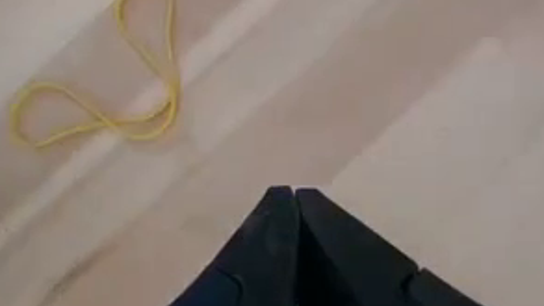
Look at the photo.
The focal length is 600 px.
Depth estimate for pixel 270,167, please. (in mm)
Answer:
approximately 283 millimeters
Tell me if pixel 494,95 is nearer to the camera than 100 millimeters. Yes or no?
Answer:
no
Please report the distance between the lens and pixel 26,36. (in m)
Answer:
approximately 0.300 meters
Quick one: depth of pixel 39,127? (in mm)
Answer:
approximately 294 millimeters
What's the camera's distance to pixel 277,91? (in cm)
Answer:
approximately 28.7 centimeters
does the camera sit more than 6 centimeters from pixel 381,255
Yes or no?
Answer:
yes
